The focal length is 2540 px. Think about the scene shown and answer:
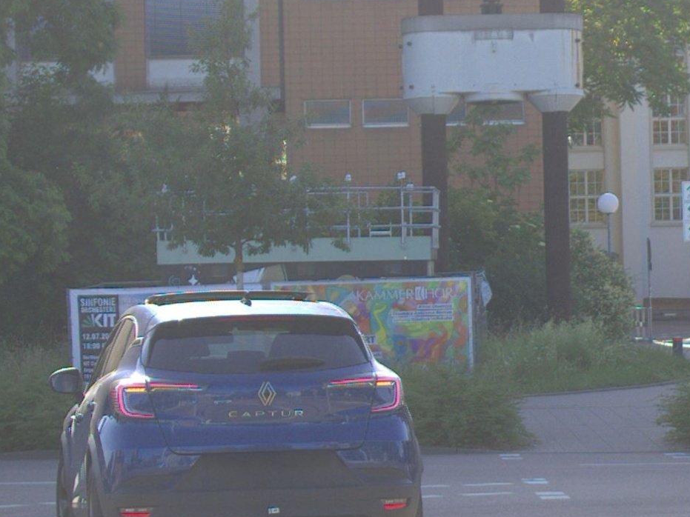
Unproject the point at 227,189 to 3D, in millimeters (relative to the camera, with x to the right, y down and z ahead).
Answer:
(-1530, -904, 33472)

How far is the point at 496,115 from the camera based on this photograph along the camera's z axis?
5909cm

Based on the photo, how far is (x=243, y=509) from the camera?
42.3 feet

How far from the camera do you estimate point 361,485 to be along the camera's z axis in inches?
513

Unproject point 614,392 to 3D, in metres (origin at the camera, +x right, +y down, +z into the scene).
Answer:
(4.33, 2.15, 40.61)

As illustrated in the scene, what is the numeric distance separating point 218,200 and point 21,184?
514 inches

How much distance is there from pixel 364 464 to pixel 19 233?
33.1 meters

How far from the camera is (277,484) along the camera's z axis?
1303 centimetres

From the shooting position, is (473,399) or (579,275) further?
(579,275)

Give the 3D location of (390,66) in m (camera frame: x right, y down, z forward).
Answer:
(1.29, -5.36, 71.45)

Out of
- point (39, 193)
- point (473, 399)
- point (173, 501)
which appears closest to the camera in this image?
point (173, 501)

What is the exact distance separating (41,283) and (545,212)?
14.1 meters

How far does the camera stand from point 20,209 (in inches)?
1795

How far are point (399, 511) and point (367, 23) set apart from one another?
193 feet

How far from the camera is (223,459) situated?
42.5ft

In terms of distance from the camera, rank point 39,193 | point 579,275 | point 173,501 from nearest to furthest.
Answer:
point 173,501
point 39,193
point 579,275

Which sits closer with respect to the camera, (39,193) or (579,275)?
(39,193)

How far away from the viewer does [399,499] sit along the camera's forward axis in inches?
514

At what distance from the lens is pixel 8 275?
51.3m

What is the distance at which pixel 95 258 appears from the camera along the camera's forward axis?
5161 cm

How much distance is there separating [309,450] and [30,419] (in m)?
21.2

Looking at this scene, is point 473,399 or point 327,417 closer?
point 327,417

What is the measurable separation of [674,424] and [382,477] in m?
22.3
